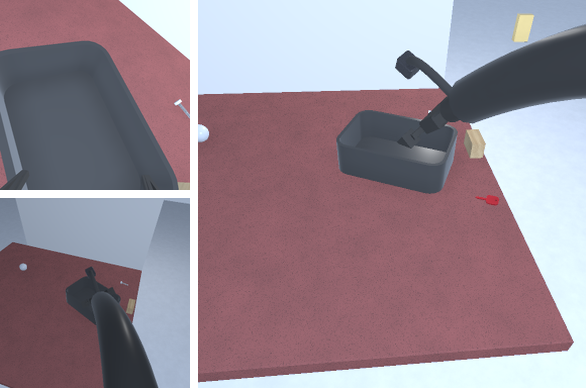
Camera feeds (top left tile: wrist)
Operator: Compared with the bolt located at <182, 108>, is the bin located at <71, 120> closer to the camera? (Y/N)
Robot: Y.
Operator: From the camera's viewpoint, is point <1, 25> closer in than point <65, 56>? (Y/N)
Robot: N.
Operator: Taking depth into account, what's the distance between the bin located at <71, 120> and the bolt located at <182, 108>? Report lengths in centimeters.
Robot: Approximately 22.3 cm.
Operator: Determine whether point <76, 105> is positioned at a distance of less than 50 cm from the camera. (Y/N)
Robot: Y.
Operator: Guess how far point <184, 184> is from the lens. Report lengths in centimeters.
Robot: Approximately 22.5 cm.
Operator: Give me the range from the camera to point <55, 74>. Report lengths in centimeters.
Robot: Approximately 26.3 cm.
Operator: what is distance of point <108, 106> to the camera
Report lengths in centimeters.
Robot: Approximately 25.5 cm.
